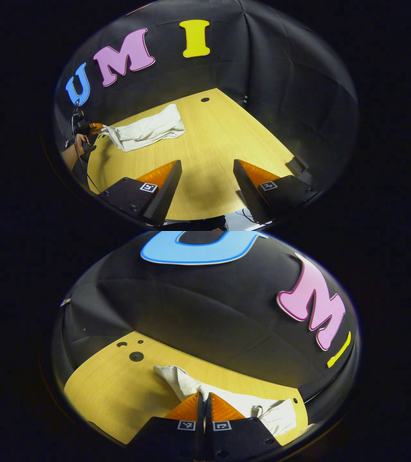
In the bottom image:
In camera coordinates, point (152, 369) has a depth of 28.9 centimetres.
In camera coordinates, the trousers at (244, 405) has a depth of 26.6 centimetres.
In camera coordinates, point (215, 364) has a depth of 41.4 centimetres.
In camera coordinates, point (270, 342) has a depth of 25.7 centimetres.
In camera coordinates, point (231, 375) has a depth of 39.8 centimetres.
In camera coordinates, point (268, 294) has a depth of 16.6 centimetres.
